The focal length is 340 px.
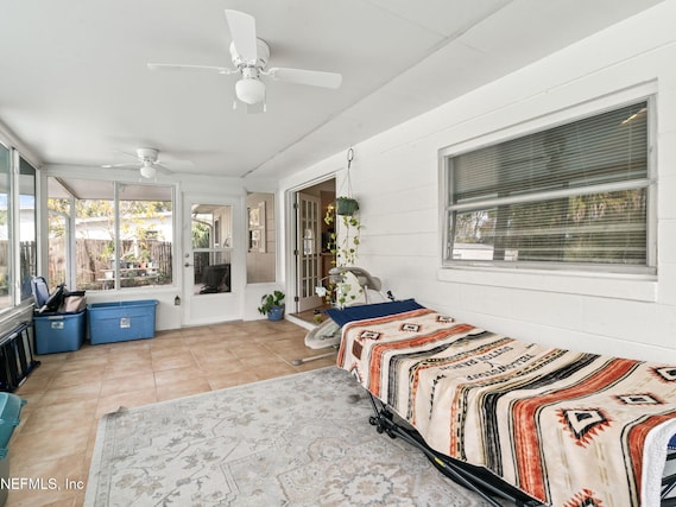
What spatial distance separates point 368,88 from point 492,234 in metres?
1.40

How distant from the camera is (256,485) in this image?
5.73 feet

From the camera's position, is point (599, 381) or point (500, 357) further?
point (500, 357)

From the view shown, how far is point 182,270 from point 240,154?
212 cm

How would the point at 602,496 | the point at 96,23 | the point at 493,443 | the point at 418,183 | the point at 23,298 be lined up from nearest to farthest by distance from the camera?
the point at 602,496 < the point at 493,443 < the point at 96,23 < the point at 418,183 < the point at 23,298

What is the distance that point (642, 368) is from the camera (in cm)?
158

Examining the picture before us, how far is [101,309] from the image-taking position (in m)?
4.32

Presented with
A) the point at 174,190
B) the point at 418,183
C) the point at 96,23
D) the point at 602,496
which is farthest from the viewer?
the point at 174,190

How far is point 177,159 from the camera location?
433cm

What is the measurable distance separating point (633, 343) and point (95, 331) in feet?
17.4

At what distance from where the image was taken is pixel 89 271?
15.6ft

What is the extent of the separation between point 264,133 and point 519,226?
2515 mm

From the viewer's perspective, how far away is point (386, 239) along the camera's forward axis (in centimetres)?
335

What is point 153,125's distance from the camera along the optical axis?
314 cm

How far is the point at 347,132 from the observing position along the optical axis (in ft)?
11.2

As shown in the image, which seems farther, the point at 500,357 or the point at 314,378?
the point at 314,378

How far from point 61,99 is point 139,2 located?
5.09ft

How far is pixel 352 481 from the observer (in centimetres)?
178

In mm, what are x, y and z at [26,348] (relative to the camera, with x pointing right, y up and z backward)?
(-3062, -934, -3290)

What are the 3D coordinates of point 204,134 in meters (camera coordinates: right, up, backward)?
(-1.36, 1.21, -3.44)

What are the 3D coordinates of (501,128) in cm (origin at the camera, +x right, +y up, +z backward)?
(112, 85, -235)

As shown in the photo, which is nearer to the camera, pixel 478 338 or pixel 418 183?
pixel 478 338

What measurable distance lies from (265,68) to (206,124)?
1315 millimetres
